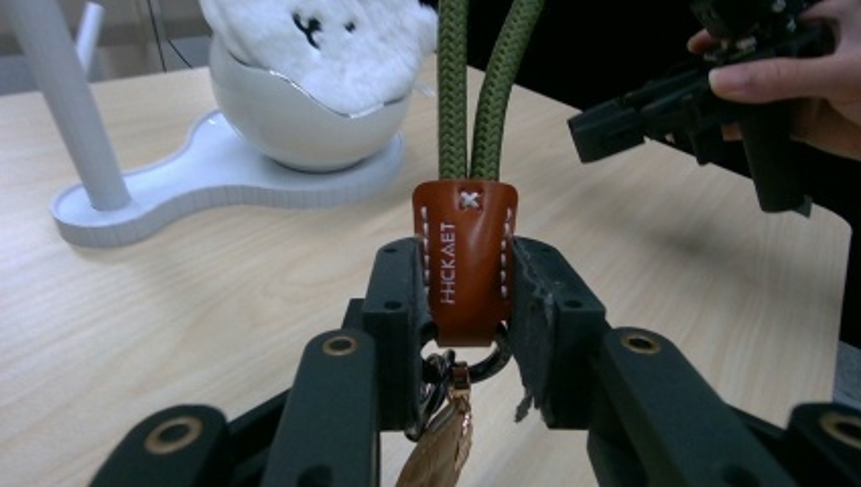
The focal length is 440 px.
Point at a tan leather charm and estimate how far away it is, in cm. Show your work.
Pixel: (464, 207)
Edge pixels: (465, 181), (465, 345)
Apparent size = 345 - 181 = 164 px
Actual size ~ 3.9 cm
Depth = focal length * actual size / apparent size = 440 * 3.9 / 164 = 10.5 cm
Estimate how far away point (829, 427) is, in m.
0.06
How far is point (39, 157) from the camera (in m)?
0.31
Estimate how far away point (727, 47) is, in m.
0.27
